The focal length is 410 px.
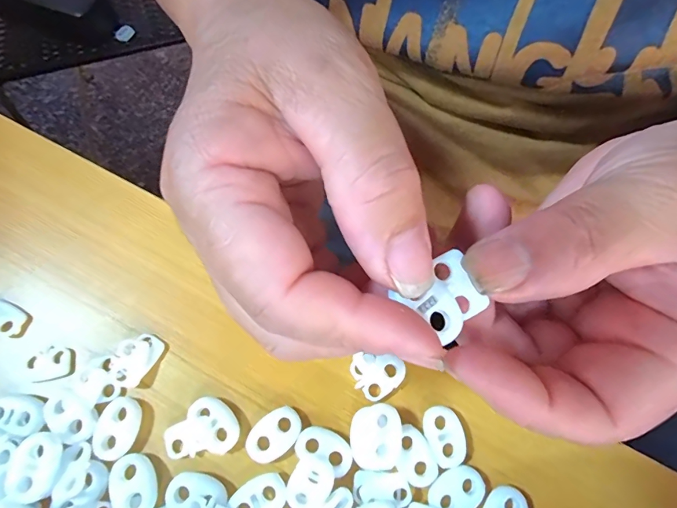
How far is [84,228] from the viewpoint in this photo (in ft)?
0.629

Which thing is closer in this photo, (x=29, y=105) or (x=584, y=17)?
(x=584, y=17)

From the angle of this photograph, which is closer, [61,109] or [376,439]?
[376,439]

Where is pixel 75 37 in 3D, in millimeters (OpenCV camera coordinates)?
(-313, -258, 487)

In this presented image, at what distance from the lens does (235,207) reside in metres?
0.092

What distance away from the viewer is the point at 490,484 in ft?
0.510

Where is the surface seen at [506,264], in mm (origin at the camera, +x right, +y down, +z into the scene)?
(44, 3, 105)

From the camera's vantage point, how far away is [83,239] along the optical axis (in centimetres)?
19.0

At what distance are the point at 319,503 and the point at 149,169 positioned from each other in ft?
2.608

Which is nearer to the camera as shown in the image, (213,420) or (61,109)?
(213,420)

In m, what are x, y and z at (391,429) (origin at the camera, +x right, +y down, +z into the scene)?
(0.020, 0.066, 0.152)

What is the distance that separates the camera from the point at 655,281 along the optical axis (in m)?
0.108

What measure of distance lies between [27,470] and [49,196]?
0.120 metres

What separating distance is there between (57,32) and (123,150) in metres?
0.338

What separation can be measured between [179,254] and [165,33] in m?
0.445

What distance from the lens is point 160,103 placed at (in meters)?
0.843

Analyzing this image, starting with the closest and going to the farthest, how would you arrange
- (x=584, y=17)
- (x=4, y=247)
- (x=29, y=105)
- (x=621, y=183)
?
(x=621, y=183), (x=584, y=17), (x=4, y=247), (x=29, y=105)

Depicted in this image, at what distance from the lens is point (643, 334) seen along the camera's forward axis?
105 mm

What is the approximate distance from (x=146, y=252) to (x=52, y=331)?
0.160ft

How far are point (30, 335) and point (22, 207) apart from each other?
6.4cm

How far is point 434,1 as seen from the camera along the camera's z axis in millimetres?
161

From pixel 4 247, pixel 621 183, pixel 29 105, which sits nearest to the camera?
pixel 621 183

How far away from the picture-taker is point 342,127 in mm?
94
